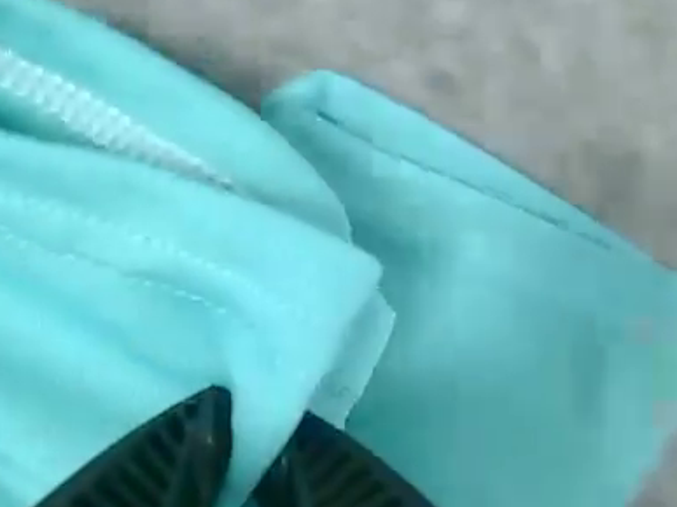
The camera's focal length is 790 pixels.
The surface at (172,343) sits 134 mm from the camera.
Relative to the camera, the surface at (39,245) sits at a depth of 131 mm.
In this image, the depth of the surface at (270,119) is roughly 143 mm.
The z-distance from the camera to the surface at (140,347) is 134 mm.
